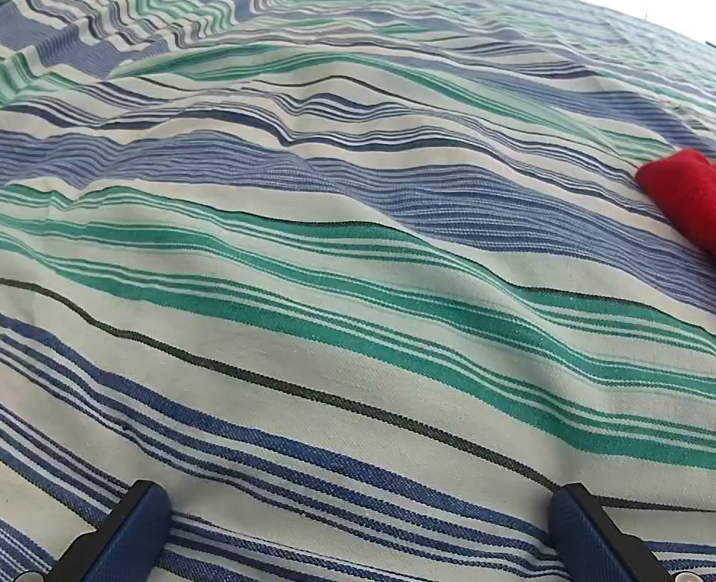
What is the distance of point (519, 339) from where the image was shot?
0.369ft

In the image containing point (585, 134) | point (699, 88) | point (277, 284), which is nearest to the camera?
point (277, 284)

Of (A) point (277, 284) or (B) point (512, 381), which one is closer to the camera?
(B) point (512, 381)

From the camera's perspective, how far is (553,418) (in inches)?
3.82

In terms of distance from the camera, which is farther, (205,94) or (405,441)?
(205,94)

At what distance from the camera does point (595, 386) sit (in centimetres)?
10.2

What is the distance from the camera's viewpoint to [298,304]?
0.397 feet

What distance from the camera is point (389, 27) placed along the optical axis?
0.411 meters

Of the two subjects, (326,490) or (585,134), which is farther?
(585,134)

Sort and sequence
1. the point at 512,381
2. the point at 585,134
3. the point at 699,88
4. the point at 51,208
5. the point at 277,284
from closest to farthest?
1. the point at 512,381
2. the point at 277,284
3. the point at 51,208
4. the point at 585,134
5. the point at 699,88

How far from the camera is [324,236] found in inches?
5.72

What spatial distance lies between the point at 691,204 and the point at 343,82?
0.201 metres

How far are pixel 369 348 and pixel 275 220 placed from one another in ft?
0.220

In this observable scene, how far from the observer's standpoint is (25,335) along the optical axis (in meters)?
0.113

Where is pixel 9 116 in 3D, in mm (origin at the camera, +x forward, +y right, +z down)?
(241, -256, -143)

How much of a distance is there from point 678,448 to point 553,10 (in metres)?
1.055

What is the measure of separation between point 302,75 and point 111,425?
0.242 m

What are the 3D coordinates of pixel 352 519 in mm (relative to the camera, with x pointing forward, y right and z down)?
(80, -1, 44)

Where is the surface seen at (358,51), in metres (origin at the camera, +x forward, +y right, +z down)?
(0.332, 0.000, -0.199)

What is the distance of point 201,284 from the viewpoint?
0.127 metres

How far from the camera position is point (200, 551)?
0.079 metres

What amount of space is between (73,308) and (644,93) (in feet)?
1.492

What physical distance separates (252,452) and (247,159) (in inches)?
5.66
